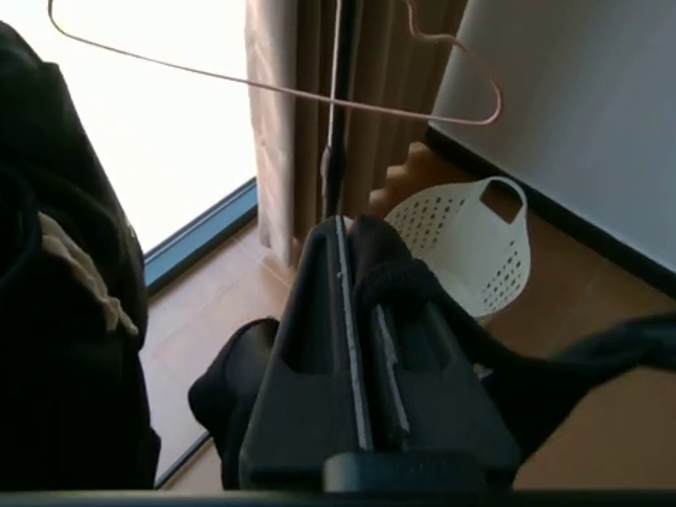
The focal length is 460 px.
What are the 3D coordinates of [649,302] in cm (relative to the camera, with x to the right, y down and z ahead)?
(99.5, 15.7, 150.9)

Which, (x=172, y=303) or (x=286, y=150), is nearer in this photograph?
(x=286, y=150)

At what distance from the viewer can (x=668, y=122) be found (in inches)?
49.50

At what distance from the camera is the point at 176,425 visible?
1199 mm

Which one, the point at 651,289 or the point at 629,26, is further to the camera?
the point at 651,289

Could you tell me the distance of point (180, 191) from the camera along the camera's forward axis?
1437mm

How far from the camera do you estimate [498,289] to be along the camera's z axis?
1326 mm

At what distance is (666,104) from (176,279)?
1478 mm

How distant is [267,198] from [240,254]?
336 millimetres

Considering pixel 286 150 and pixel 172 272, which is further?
pixel 172 272

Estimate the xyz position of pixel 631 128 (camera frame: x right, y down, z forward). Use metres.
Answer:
(0.822, -0.353, 1.325)

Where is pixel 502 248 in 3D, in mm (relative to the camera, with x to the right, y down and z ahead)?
(470, -13, 1349)

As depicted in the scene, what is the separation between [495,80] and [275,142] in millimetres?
840

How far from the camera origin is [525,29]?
1360 mm

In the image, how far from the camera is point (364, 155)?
138.2 cm

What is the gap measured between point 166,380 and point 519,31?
1.438 meters

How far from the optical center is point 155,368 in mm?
1277

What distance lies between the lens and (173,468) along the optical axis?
1.144 meters

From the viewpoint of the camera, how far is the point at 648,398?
4.344ft

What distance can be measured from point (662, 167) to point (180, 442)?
5.004ft

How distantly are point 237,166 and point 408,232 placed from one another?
61.4cm
